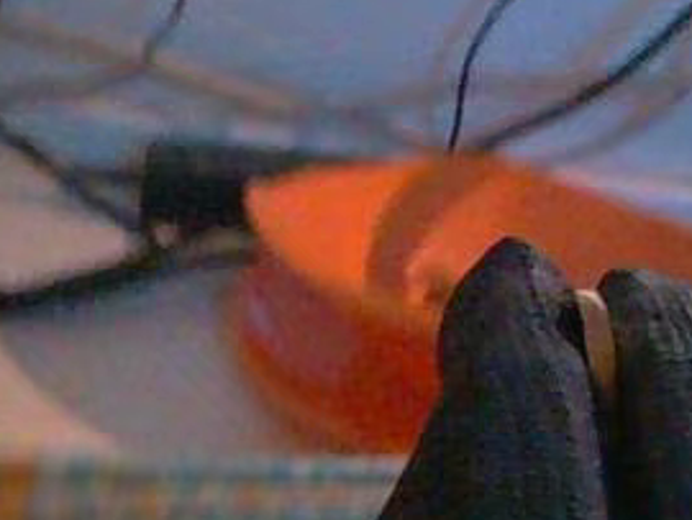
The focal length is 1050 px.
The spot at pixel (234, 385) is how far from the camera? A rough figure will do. 41cm or so.
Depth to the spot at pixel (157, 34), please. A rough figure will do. Its depth is about 58cm.
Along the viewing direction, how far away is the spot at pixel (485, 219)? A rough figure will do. The depth is 49cm.
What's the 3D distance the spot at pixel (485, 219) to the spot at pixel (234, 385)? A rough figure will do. Roughly 15cm in a straight line.
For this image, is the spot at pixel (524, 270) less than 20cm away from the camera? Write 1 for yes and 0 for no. 1
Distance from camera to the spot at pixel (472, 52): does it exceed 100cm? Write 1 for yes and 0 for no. 0
